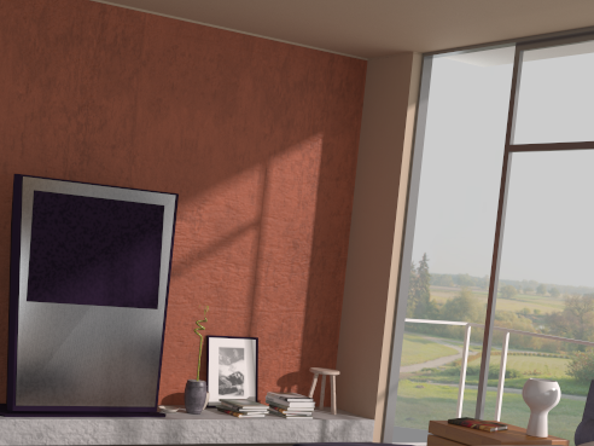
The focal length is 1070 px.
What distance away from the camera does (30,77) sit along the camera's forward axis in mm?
7362

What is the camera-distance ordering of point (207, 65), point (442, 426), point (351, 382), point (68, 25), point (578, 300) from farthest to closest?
point (578, 300)
point (351, 382)
point (207, 65)
point (68, 25)
point (442, 426)

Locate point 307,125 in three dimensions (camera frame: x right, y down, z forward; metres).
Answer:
(0.08, -0.78, 8.64)

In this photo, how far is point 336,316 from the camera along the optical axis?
887 cm

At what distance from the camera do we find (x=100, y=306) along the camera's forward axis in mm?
7222

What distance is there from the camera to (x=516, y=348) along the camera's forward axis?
982 inches

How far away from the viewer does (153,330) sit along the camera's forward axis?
744 centimetres

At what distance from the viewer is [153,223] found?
7.47 meters

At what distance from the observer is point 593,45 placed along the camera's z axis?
7713mm

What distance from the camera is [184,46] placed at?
8.02 metres

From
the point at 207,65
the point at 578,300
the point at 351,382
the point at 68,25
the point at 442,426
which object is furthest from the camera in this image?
the point at 578,300

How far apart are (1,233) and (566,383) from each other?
19696mm

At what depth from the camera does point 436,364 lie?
25106mm

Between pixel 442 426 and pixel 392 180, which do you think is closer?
pixel 442 426

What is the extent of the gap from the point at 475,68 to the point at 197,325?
60.1 ft

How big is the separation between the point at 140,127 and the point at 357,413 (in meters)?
2.86

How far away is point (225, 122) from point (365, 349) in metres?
2.12

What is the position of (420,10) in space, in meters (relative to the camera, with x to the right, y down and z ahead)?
(0.79, -1.37, 7.10)

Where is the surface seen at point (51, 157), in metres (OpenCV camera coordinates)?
(-1.72, -0.46, 7.46)

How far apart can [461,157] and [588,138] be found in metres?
2.85

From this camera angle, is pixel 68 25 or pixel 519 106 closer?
pixel 68 25

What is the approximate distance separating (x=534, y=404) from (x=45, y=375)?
313cm
